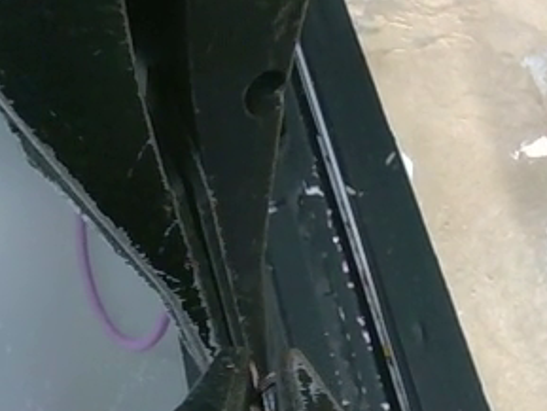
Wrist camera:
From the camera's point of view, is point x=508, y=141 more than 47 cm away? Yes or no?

No

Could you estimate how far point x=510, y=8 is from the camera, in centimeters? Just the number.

32.4

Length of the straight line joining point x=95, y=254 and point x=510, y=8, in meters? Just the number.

0.280

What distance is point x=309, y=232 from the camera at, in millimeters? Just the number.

361

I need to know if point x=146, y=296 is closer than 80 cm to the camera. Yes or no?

Yes

